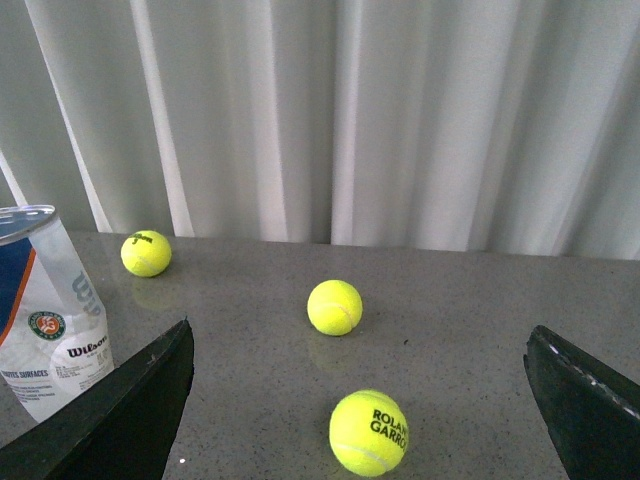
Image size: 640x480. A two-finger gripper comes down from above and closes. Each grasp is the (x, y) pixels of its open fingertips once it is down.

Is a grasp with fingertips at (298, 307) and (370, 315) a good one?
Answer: Yes

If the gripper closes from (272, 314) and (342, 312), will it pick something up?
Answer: No

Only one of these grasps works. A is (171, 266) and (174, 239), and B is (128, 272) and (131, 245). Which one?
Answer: B

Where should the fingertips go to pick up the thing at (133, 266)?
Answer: [[115, 257], [175, 254]]

